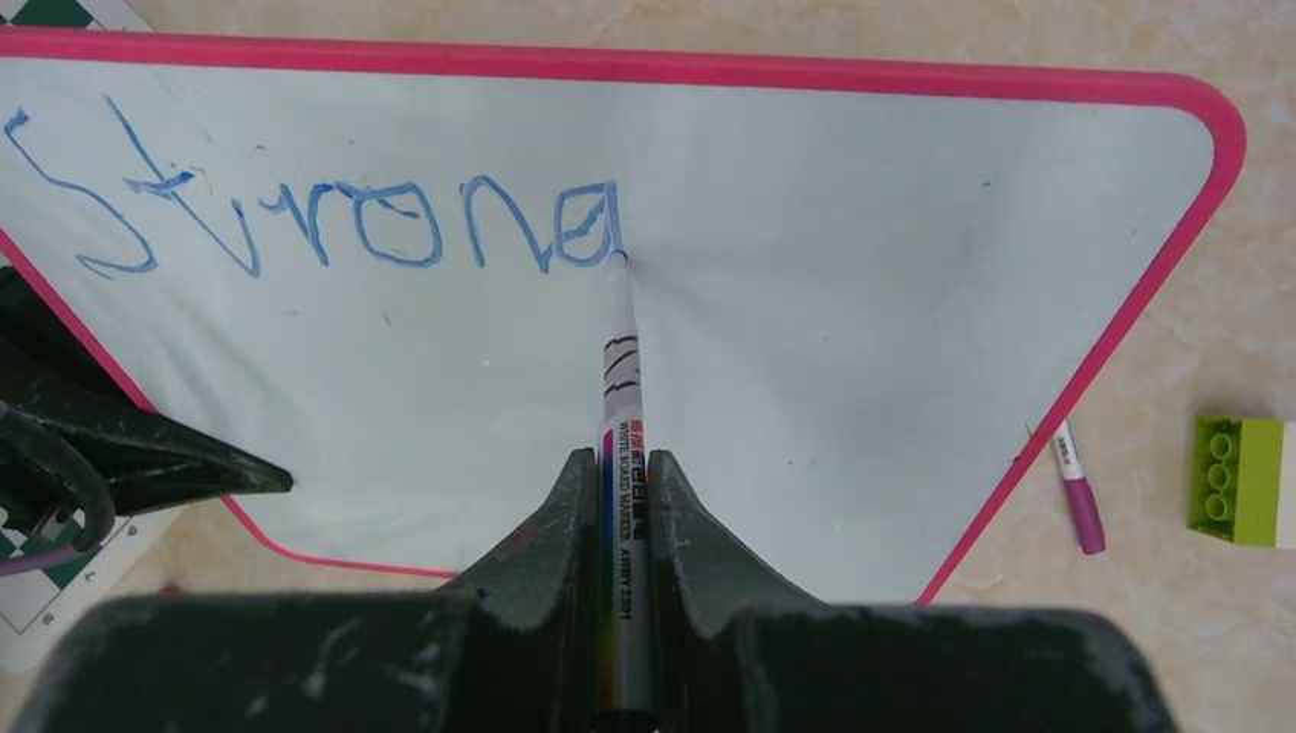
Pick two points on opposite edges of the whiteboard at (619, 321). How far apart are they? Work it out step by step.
Physical size ≈ 35.1 cm
Endpoints: (48, 296), (1112, 343)
Apparent size = √((1112 − 48)² + (343 − 296)²) = 1065 px
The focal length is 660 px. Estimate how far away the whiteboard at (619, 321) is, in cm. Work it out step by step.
Depth = focal length × physical size ÷ apparent size = 660 × 35.1 ÷ 1065 = 21.8 cm
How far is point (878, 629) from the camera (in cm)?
3.3
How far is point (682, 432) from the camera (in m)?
0.253
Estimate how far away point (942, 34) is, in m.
0.364
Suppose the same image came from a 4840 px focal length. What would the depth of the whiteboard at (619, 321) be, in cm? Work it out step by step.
Depth = focal length × physical size ÷ apparent size = 4840 × 35.1 ÷ 1065 = 159.5 cm
